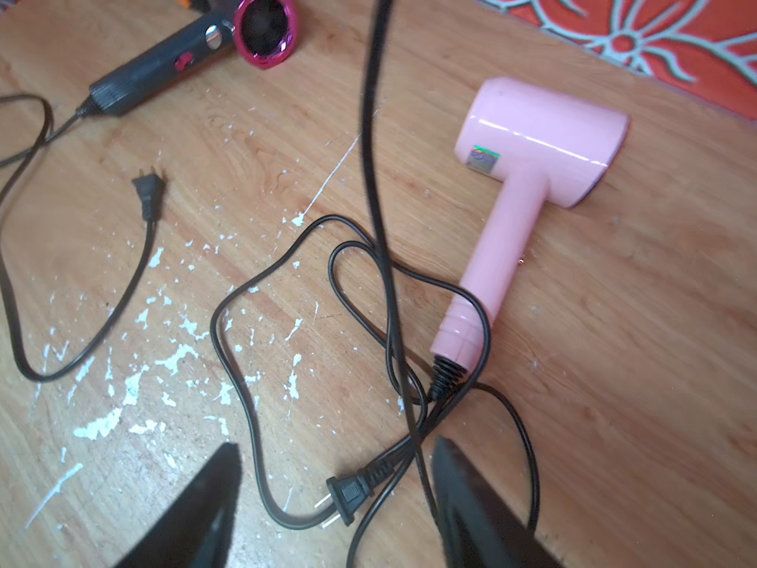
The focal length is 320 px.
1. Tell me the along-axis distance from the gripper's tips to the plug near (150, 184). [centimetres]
Roughly 26 centimetres.
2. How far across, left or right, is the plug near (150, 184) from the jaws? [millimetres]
For the plug near (150, 184): 192 millimetres to the left.
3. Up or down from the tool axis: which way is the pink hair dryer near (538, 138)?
In the tool frame, the vertical direction toward the pink hair dryer near (538, 138) is up.
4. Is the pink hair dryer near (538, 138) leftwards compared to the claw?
No.
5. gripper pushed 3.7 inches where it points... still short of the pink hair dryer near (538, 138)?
Yes.
